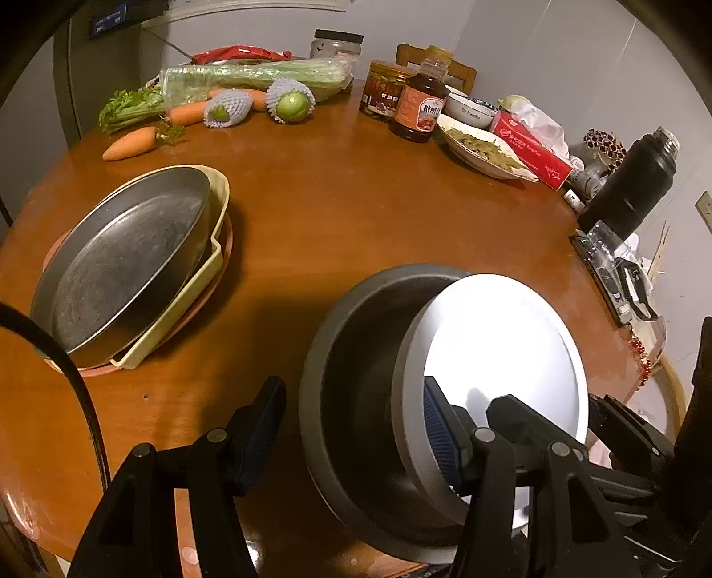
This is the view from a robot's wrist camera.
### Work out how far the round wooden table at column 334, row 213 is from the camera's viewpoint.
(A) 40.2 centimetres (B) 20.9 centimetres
(B)

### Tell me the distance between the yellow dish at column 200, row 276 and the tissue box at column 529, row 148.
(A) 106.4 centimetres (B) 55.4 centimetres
(B)

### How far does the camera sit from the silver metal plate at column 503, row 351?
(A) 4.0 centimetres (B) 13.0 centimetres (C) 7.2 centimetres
(B)

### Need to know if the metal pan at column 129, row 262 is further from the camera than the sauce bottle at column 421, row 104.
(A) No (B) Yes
(A)

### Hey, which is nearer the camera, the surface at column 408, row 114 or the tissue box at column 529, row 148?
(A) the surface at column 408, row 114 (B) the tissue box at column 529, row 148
(A)

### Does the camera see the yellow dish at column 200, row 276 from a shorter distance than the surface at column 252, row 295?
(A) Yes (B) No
(A)

